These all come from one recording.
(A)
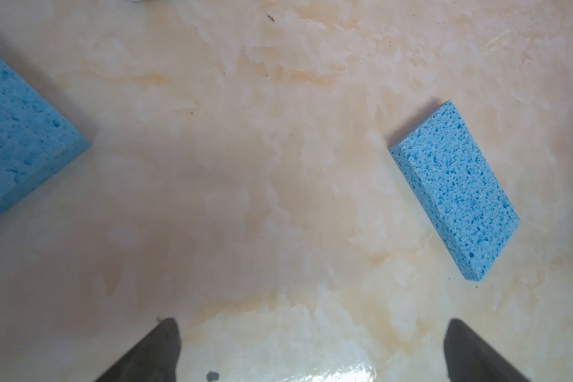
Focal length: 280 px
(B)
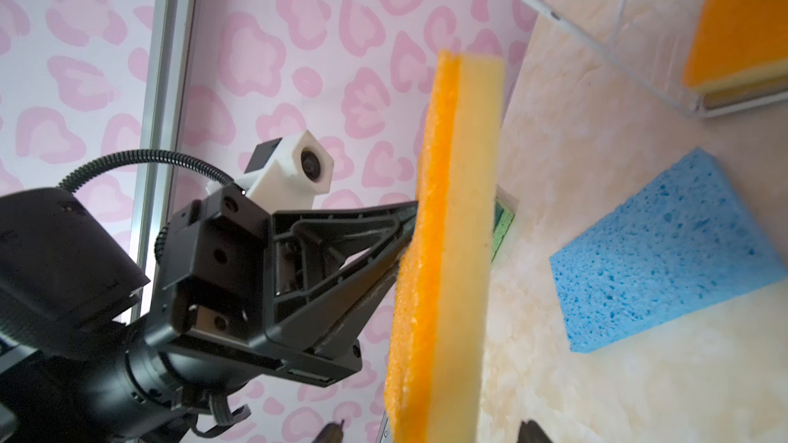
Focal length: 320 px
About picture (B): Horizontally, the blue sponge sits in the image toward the right.
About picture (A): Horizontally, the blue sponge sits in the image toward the right.
